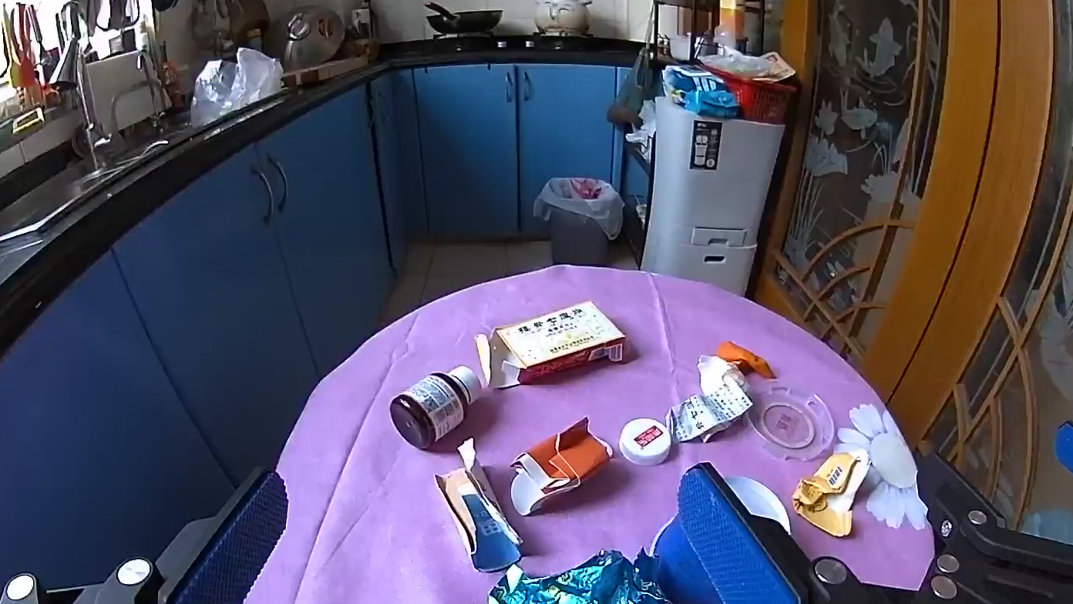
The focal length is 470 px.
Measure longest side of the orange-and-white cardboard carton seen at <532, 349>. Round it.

~0.13 meters

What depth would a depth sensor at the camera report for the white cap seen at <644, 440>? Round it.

~0.34 meters

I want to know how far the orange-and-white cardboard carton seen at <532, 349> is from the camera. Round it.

~0.40 meters

